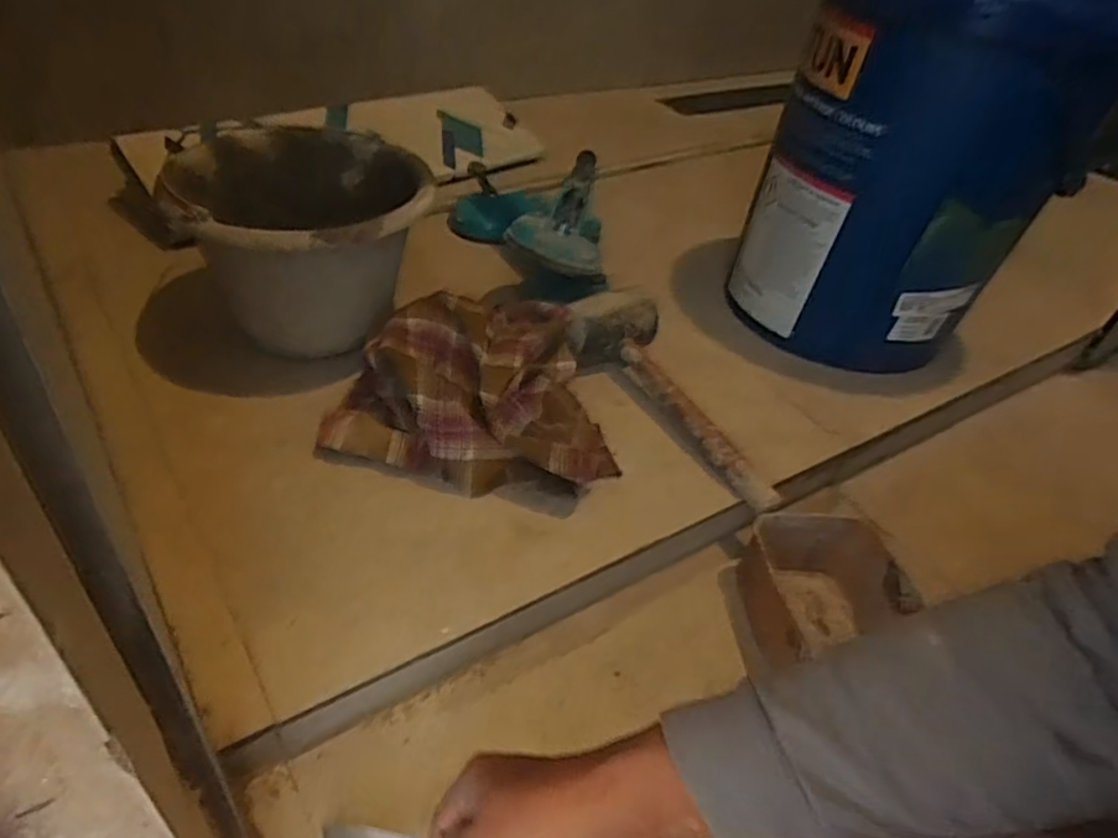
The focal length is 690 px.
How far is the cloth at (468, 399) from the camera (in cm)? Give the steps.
Edges: (317, 428), (621, 473)
True span ≈ 29.4 cm
Apparent span = sqrt((621 - 317)^2 + (473 - 428)^2) = 307 px
Depth = focal length * true span / apparent span = 690 * 29.4 / 307 = 66.1 cm
